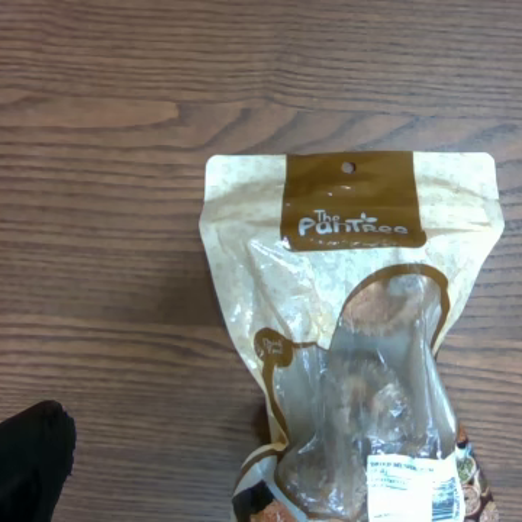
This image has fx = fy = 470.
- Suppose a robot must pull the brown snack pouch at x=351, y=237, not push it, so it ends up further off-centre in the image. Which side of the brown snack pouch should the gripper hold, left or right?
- right
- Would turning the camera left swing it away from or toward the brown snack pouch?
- away from
